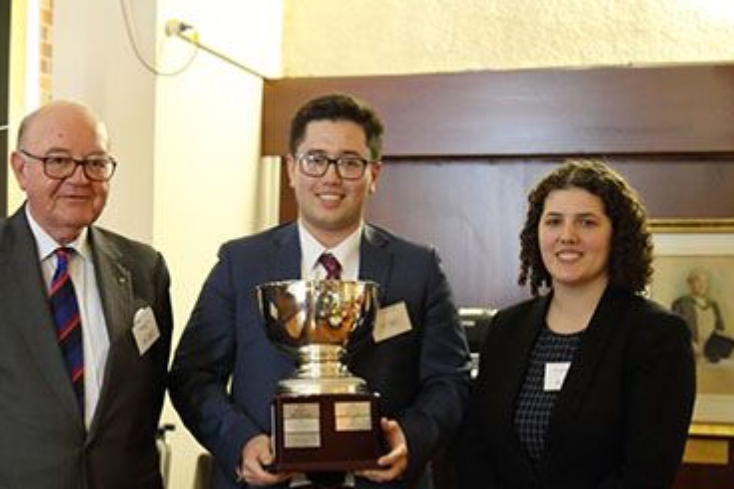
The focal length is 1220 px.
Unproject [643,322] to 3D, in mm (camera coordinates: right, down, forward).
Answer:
(523, 149, 2363)

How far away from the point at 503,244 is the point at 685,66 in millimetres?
899

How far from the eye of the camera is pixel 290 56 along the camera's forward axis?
16.9 feet

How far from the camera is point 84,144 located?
2301 millimetres

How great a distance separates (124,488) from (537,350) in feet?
2.78

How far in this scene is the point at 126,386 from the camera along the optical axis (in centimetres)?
228

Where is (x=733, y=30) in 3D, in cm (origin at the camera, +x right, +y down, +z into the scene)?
(135, -79, 470)

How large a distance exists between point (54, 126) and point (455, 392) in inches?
36.8

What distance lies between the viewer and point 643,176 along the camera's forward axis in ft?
14.8

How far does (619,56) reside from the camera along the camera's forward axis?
4.82m

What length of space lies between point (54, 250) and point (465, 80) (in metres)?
2.57

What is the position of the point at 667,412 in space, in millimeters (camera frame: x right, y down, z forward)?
(557, 313, 2307)

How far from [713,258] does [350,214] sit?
240cm

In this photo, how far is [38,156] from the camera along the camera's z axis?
228 centimetres

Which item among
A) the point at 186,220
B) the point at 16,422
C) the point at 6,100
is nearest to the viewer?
the point at 16,422

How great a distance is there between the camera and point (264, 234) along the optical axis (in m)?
2.55

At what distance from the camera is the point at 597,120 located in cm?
451

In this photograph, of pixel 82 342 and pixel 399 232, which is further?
pixel 399 232

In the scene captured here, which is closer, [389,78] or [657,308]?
[657,308]

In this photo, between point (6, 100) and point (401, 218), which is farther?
point (401, 218)

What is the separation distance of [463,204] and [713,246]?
910 mm

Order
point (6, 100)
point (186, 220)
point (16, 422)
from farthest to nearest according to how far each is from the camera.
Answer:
point (186, 220), point (6, 100), point (16, 422)

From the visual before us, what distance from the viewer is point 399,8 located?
5040mm
